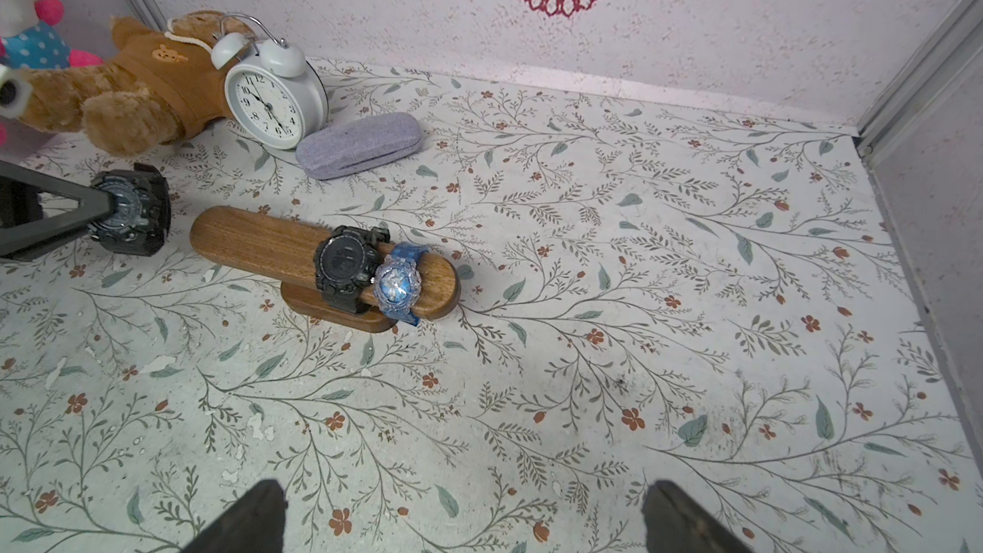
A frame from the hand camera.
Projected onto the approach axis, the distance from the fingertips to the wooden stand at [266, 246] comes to 0.262 metres.
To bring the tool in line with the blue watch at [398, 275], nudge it left.
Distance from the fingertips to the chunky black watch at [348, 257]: 0.255 metres.
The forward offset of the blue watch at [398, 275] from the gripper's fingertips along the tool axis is 0.213 metres.
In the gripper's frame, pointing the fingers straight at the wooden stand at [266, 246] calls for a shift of 0.181 metres left and 0.042 metres down.
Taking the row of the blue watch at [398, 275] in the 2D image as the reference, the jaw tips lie below it.
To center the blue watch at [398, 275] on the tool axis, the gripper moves 0.055 metres left and 0.045 metres down.
